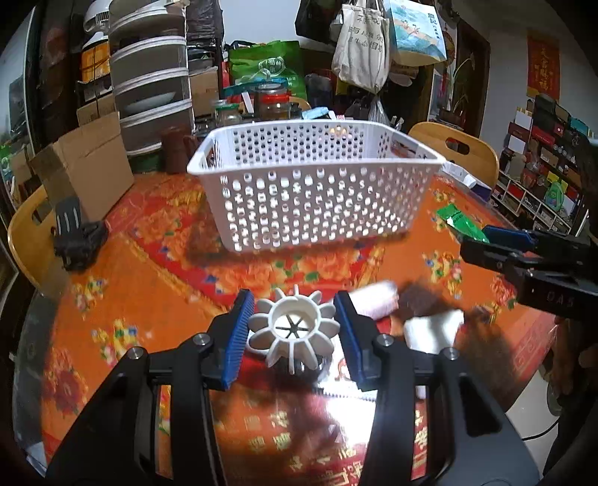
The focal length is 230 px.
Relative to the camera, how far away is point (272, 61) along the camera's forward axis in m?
0.88

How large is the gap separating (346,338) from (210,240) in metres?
0.26

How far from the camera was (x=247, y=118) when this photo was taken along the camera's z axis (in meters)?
0.53

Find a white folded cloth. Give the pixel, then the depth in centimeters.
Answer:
(433, 331), 16.8 centimeters

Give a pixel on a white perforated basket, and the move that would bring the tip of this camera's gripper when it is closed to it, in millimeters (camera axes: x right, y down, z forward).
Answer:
(310, 194), offset (16, -76, 99)

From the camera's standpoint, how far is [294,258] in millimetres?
283

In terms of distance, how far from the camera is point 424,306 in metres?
0.22

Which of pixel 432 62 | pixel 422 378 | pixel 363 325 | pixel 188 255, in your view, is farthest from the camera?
pixel 432 62

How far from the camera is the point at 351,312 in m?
0.10

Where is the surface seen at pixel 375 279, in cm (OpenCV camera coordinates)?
(9.5, 5.1, 25.5)

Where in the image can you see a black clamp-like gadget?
(77, 239)

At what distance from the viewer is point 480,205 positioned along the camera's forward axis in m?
0.39

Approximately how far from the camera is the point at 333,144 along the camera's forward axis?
0.40m

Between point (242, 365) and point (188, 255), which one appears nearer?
point (242, 365)

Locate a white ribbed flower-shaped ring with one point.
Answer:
(293, 333)

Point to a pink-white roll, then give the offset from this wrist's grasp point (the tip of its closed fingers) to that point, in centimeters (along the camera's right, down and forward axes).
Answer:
(375, 303), offset (7.5, 2.8, 6.6)

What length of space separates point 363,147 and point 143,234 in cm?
42.4

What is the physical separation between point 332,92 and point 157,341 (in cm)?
132.4

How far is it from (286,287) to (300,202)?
93 mm

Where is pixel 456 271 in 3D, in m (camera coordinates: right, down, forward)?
(0.223, 0.049, 0.255)

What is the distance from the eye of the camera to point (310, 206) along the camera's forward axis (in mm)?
238

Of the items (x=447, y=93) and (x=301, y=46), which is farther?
(x=447, y=93)
